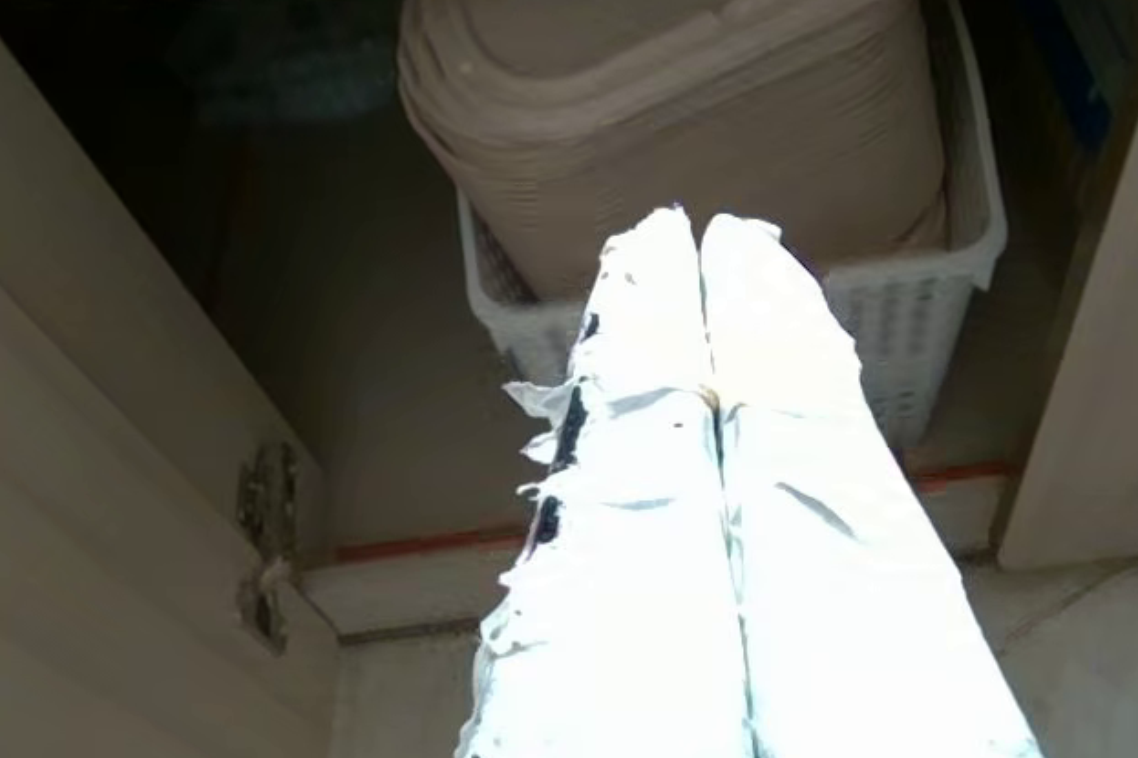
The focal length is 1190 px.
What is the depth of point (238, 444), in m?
0.624
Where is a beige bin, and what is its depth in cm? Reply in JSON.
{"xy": [663, 39], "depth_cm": 48.0}
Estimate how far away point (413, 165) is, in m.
0.910
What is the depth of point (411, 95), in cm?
52.4
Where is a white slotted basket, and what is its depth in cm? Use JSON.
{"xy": [899, 294], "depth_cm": 56.5}
